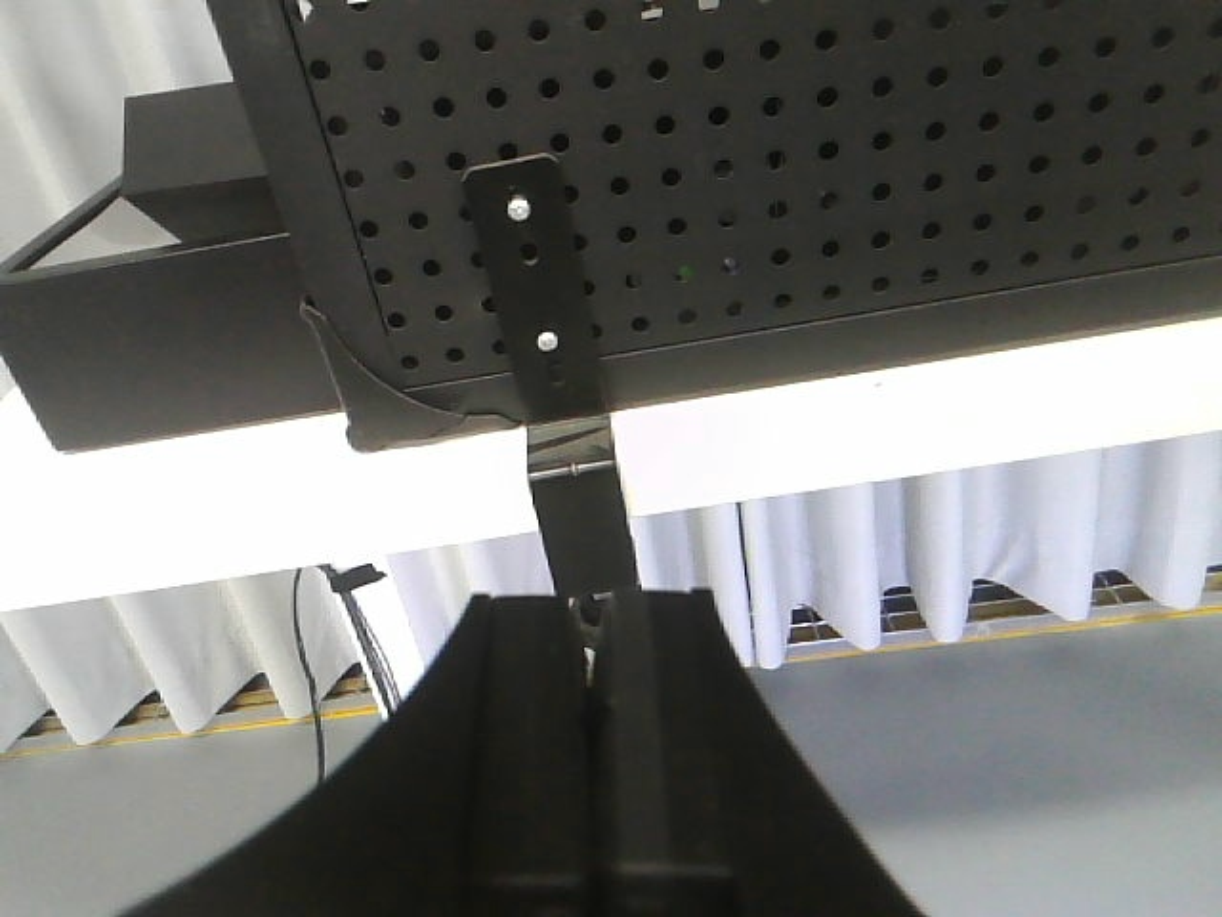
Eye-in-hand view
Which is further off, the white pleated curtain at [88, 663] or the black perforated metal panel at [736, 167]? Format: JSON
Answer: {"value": "white pleated curtain"}
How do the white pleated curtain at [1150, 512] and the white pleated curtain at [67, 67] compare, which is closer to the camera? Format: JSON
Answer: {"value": "white pleated curtain at [67, 67]"}
